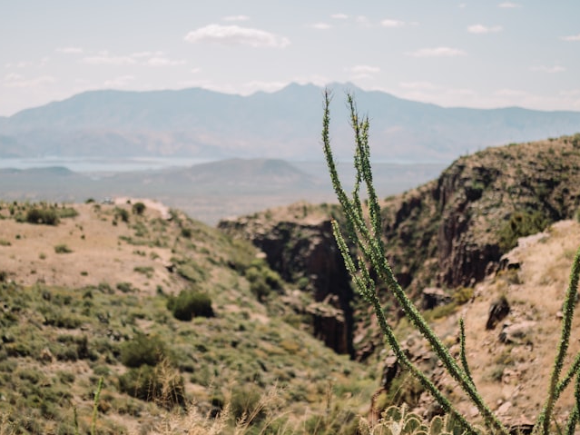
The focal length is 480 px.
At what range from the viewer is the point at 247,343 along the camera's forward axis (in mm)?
29892

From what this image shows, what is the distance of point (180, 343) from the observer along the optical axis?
2559cm

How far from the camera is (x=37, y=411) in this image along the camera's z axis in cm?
1421

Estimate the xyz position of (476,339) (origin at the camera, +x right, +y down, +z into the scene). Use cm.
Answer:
(527, 346, 1380)

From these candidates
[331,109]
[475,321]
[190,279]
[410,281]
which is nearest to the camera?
[331,109]

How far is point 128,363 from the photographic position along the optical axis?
2145 centimetres

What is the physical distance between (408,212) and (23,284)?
55.1m

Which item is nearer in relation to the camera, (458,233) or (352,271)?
(352,271)

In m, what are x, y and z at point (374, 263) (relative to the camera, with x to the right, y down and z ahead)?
(0.84, 0.46, 4.82)

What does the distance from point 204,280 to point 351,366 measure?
16.8 metres

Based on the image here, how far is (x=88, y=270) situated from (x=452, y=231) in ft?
130

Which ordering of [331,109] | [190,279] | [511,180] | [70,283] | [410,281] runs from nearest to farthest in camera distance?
[331,109]
[70,283]
[190,279]
[511,180]
[410,281]

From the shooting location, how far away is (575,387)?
172 inches

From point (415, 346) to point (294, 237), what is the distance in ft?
209

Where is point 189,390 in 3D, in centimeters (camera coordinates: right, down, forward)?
(-428, 732, 2042)

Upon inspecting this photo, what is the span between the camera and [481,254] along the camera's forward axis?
46004mm

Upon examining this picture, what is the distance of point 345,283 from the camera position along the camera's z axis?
78.3 metres

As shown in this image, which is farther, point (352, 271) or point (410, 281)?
point (410, 281)

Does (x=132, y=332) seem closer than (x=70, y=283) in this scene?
Yes

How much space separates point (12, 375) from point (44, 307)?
8144 mm

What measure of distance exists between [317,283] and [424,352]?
198 ft

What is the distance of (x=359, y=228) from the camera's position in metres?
4.80

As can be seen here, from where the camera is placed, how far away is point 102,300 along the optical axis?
29.0 meters
